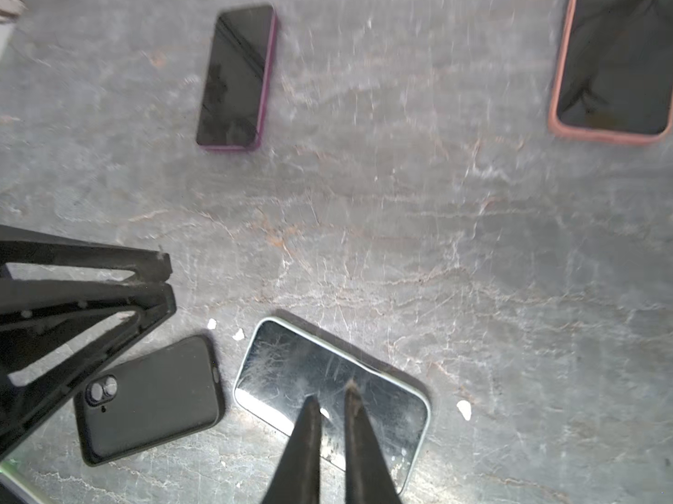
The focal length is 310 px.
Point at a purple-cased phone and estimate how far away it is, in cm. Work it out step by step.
Position in the image: (235, 78)
Endpoints: (227, 150), (248, 4)
Apparent size = sqrt((248 - 227)**2 + (150 - 4)**2) = 148 px
True size ~ 15.0 cm
Depth = focal length * true size / apparent size = 310 * 15.0 / 148 = 31.4 cm
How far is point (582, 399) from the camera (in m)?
0.21
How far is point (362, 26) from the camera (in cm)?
30.2
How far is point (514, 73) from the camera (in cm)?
25.8
